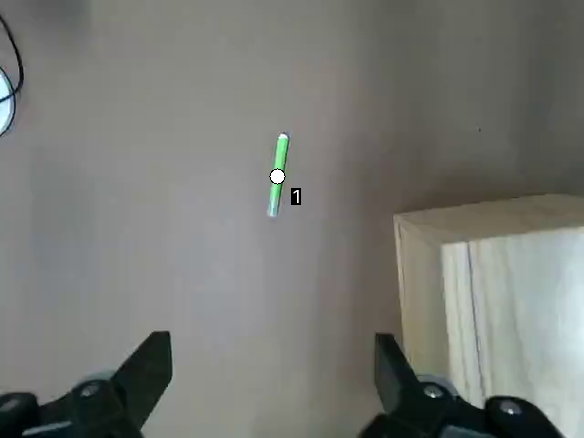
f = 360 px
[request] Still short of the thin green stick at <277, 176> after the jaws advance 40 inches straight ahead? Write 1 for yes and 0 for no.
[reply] 0
